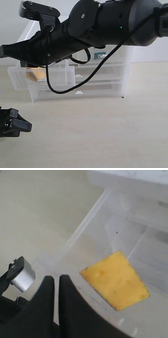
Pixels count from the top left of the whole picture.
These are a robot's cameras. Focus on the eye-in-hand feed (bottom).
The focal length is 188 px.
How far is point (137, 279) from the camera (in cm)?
15.1
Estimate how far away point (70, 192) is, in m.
0.51
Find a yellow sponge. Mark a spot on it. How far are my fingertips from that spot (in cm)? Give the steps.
Where the fingertips would meet: pixel (56, 288), depth ~ 12.0 cm
Yellow sponge: pixel (115, 285), depth ~ 15.0 cm
Ahead = object depth - fingertip depth = 15.0 - 12.0 = 3.0 cm
Right of the fingertips ~ 4.7 cm
Down from the fingertips ~ 0.5 cm
Distance = sqrt(ahead**2 + right**2 + down**2) = sqrt(3.0**2 + 4.7**2 + 0.5**2) = 5.6 cm
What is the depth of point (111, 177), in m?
0.15
